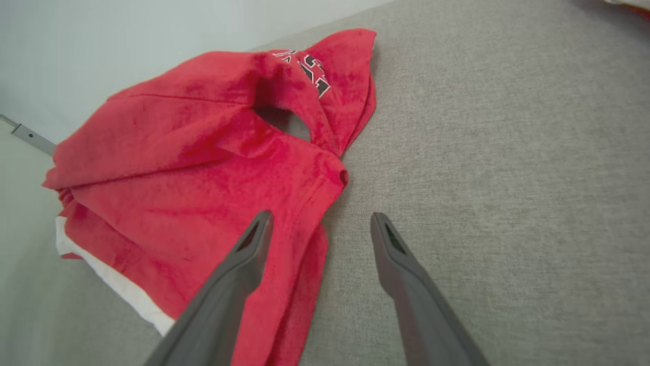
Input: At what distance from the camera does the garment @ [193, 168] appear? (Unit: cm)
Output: 18.6 centimeters
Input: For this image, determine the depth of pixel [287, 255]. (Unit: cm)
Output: 14.5 centimeters
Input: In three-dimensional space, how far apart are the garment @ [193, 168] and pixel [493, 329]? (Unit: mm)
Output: 204 millimeters
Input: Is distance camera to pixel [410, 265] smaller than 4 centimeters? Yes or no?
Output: No
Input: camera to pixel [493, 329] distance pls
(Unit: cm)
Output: 10.7 centimeters
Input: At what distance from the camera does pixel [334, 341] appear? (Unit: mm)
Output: 134 millimeters
